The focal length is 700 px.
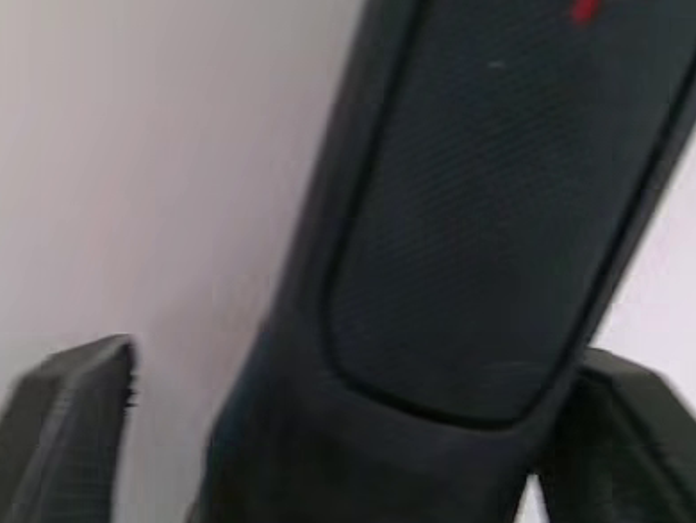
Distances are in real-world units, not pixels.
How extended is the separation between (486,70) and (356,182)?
16 mm

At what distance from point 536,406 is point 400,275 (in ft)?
0.07

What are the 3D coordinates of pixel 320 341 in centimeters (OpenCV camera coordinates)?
(-0.3, 0.8, 7.3)

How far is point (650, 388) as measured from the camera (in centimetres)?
7.9

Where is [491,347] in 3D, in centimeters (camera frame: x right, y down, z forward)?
(1.4, 0.9, 7.3)

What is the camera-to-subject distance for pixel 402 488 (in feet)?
0.25

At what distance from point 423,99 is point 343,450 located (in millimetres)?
37

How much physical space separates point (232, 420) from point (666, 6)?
0.06 m

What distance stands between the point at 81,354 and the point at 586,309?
60 mm

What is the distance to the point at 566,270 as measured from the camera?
0.07 m

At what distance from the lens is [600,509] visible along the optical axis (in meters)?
0.08

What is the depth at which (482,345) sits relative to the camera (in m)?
0.07

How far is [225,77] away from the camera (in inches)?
3.67

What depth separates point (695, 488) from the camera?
2.61 inches

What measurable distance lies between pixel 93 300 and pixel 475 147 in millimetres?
63

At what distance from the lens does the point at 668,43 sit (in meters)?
0.07

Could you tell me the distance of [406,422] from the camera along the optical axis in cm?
7.3

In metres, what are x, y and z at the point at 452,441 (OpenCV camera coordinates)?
(0.011, 0.019, 0.074)
